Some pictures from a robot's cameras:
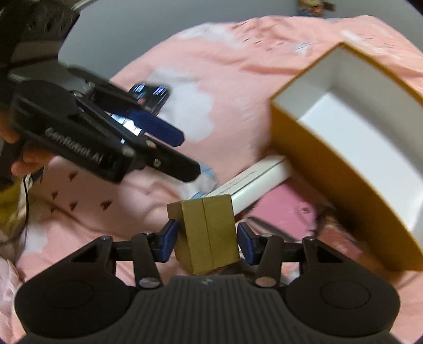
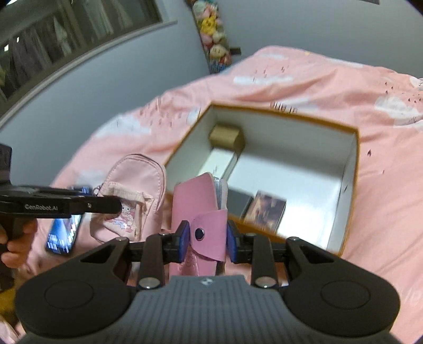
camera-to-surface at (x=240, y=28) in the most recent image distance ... 1.555 m
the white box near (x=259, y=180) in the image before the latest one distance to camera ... 0.252 m
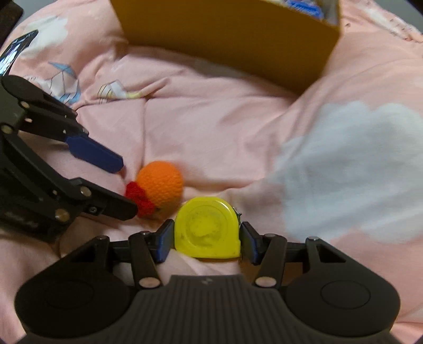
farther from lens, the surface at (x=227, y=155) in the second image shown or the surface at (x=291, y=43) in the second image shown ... the surface at (x=291, y=43) in the second image shown
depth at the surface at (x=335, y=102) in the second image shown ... 0.437 m
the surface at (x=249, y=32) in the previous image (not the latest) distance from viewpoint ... 1.556 m
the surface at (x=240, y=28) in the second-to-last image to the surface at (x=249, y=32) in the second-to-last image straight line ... 0.102 m
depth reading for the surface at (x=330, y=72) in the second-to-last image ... 0.460 m
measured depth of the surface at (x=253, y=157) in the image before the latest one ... 0.421 m
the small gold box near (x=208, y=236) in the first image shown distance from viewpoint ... 0.133 m
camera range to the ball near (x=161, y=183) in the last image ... 0.167 m
